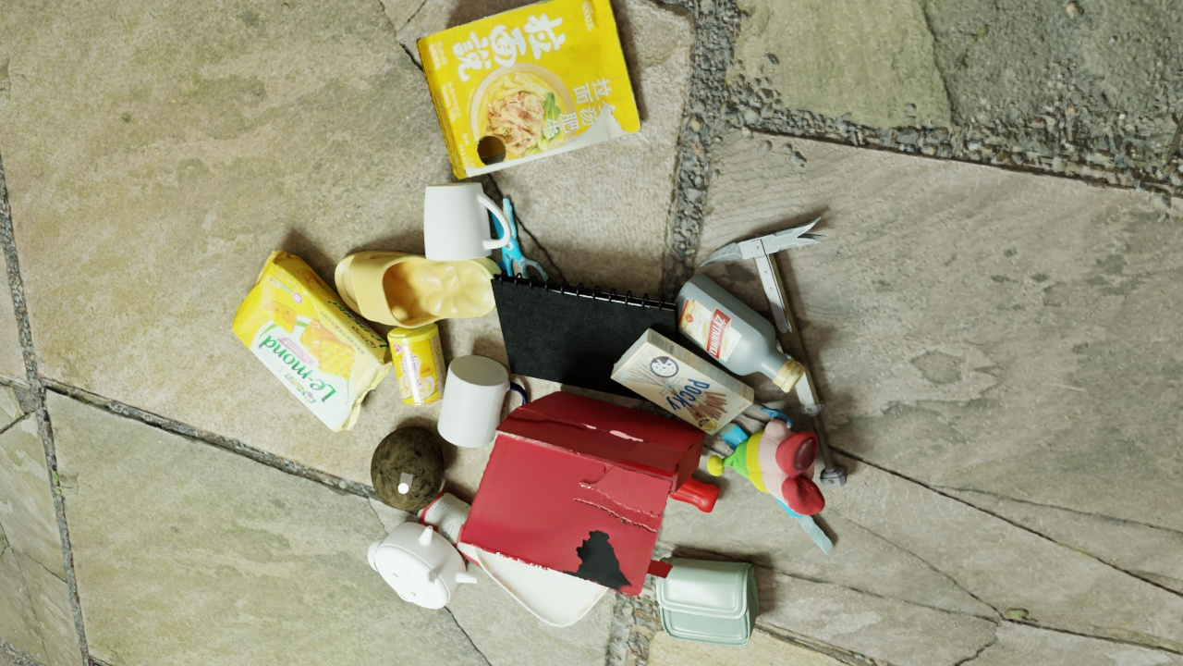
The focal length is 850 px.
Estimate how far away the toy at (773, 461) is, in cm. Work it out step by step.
Edges: (708, 457), (823, 509)
Actual span ≈ 14.7 cm
Apparent span = sqrt((823 - 708)^2 + (509 - 457)^2) = 126 px
Distance from the camera = focal length * actual span / apparent span = 850 * 14.7 / 126 = 99.2 cm
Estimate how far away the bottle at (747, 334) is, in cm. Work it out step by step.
Edges: (678, 294), (798, 381)
Actual span ≈ 16.7 cm
Apparent span = sqrt((798 - 678)^2 + (381 - 294)^2) = 148 px
Distance from the camera = focal length * actual span / apparent span = 850 * 16.7 / 148 = 95.9 cm
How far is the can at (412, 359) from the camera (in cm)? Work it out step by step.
Edges: (411, 328), (426, 404)
Actual span ≈ 10.4 cm
Apparent span = sqrt((426 - 411)^2 + (404 - 328)^2) = 77 px
Distance from the camera = focal length * actual span / apparent span = 850 * 10.4 / 77 = 114.8 cm
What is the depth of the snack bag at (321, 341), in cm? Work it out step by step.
Edges: (254, 283), (367, 395)
Actual span ≈ 22.4 cm
Apparent span = sqrt((367 - 254)^2 + (395 - 283)^2) = 159 px
Distance from the camera = focal length * actual span / apparent span = 850 * 22.4 / 159 = 119.7 cm
